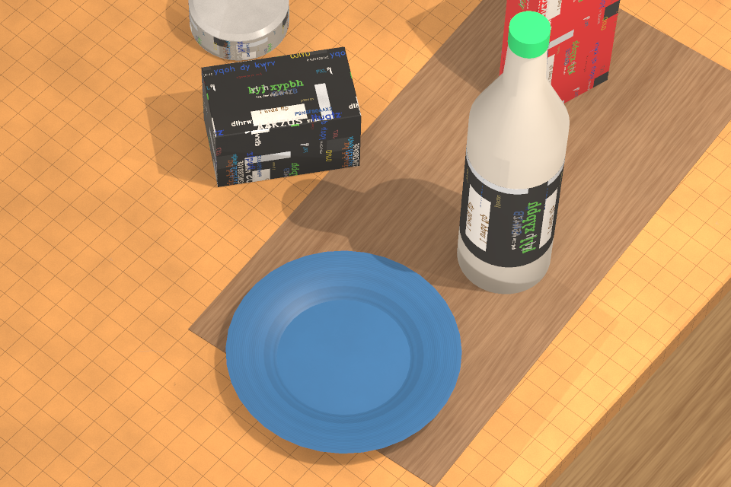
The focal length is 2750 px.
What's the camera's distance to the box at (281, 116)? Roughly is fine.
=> Approximately 2.2 metres
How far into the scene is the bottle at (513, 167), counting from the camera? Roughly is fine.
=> Approximately 2.1 metres
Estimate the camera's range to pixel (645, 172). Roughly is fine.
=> Approximately 2.3 metres
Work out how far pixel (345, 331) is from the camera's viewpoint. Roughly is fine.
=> Approximately 2.2 metres
